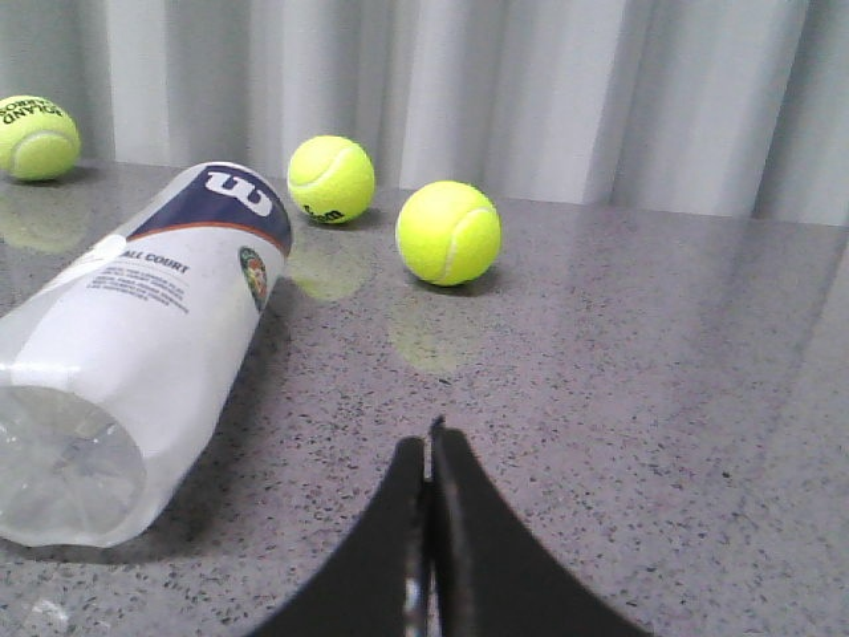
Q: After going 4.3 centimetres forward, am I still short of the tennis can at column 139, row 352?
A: Yes.
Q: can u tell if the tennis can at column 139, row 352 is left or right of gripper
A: left
